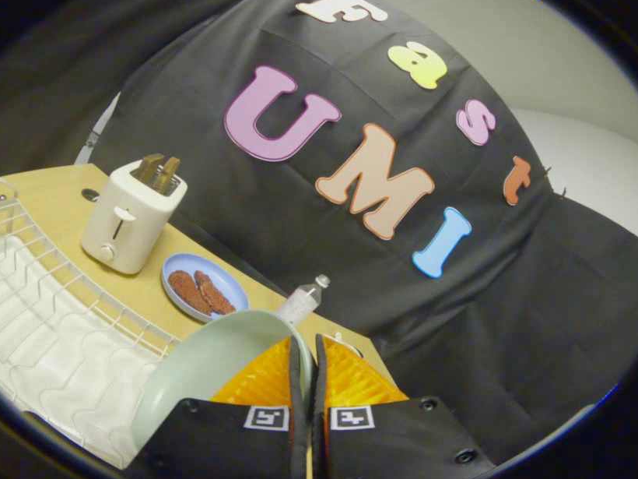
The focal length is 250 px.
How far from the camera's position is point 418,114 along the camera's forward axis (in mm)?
775

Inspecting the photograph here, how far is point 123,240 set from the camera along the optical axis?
0.334 meters

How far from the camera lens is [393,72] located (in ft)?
2.334

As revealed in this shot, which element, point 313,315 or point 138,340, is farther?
point 313,315

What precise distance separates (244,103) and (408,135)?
562 millimetres

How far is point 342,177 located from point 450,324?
3.081 feet

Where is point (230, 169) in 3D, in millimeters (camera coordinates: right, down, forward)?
(-269, -246, 721)

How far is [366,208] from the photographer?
833 millimetres

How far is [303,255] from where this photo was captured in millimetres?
841

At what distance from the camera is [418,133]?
79.4cm

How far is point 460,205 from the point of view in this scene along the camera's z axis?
0.902 meters

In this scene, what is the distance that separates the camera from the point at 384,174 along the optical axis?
0.811 m

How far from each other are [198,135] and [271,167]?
27.0 cm

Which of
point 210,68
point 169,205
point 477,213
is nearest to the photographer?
point 169,205

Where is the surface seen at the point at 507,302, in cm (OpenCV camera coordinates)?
(89.7, 34.4, 92.9)

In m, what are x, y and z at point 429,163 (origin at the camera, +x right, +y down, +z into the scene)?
(0.407, -0.314, 0.834)

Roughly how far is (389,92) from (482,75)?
0.636m

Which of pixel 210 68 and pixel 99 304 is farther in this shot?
pixel 210 68

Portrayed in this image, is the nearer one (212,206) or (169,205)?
(169,205)

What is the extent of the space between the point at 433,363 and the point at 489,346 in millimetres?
279

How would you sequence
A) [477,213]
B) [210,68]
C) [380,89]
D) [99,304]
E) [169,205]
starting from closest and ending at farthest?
[99,304]
[169,205]
[210,68]
[380,89]
[477,213]

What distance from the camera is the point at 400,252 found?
0.899 m

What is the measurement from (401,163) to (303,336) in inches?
27.52
